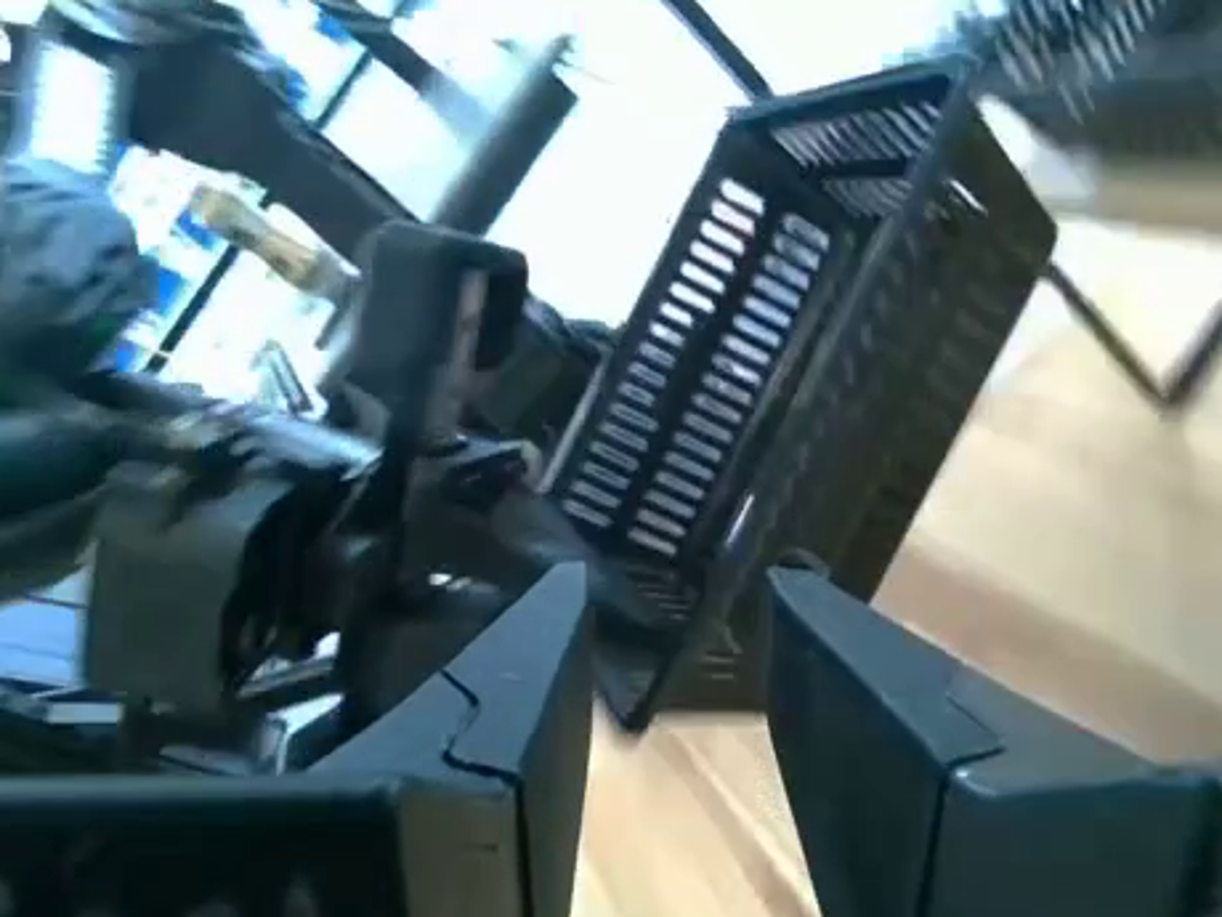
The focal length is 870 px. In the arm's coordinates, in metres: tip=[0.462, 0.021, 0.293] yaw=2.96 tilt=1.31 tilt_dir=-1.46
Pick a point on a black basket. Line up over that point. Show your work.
Black basket: at (1207, 62)
Where the gripper would land: right of the image
Gap right in the image ≈ 0.118 m (measured parallel to the ground, though from here the point appears left of the landing spot)
Gap up in the image ≈ 0.209 m
Image right, in the arm's axes = (cos(yaw), sin(yaw)) = (cos(2.96), sin(2.96)) = (-0.984, 0.181)
Image up, in the arm's axes = (-sin(yaw), cos(yaw)) = (-0.181, -0.984)
Move = gap right × image right + gap up × image up = 0.118 × (-0.984, 0.181) + 0.209 × (-0.181, -0.984) = (-0.154, -0.184) m
New position = tip + move = (0.462, 0.021) + (-0.154, -0.184) = (0.308, -0.163) m
Distance to move = √((-0.154)² + (-0.184)²) = 0.240 m
Lined up before moving (within 0.02 m)? 0.240 ≥ 0.02, so no
